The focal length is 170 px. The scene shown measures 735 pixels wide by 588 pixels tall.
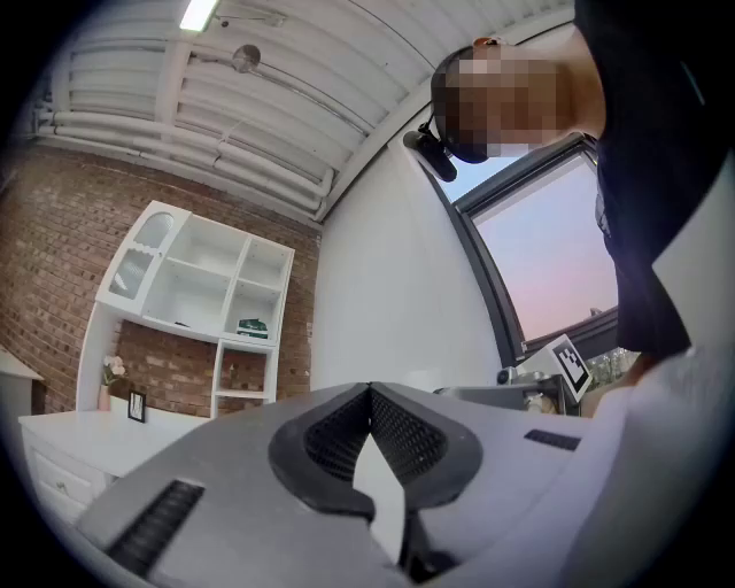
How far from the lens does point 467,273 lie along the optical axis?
530 millimetres

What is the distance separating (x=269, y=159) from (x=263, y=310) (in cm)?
139.9

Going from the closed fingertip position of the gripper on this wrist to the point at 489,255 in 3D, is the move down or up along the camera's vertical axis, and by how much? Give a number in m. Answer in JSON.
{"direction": "up", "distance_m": 0.230}

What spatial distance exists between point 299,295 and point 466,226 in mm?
1260

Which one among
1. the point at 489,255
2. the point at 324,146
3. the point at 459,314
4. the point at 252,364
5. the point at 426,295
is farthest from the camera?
the point at 324,146

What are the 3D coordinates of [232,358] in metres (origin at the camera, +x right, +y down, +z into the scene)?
(-0.844, 0.402, 0.873)

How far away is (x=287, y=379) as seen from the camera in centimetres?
105.6

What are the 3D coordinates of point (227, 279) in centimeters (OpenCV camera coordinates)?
(-78.0, -8.1, 80.3)

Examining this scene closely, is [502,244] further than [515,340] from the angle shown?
Yes

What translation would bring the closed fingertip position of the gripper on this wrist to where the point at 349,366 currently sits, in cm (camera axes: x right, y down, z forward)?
(-10.6, 32.0, 73.4)

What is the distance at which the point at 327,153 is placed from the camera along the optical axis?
134.6 centimetres

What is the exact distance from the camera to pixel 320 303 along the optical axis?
1.30 metres

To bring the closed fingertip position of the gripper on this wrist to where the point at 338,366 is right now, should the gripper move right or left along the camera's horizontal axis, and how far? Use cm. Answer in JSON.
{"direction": "left", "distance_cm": 17.9}

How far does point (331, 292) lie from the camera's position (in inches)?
47.61

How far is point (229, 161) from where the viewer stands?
38.56 inches

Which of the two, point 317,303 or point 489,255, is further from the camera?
point 317,303

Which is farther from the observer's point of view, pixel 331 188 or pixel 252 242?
pixel 331 188

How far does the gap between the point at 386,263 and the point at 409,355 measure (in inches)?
17.66

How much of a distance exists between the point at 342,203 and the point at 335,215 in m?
0.13

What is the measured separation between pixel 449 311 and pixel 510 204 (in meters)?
0.71

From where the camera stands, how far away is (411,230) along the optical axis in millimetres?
770

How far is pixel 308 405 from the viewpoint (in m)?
0.07

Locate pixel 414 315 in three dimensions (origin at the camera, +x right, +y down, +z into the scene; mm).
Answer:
(171, 80, 642)

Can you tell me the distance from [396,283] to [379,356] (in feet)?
1.08

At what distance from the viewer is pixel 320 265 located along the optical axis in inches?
59.26

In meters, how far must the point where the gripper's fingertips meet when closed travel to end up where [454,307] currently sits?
0.48

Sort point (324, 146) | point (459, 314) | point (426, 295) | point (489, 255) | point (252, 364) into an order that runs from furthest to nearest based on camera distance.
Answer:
point (324, 146) > point (252, 364) > point (489, 255) > point (426, 295) > point (459, 314)
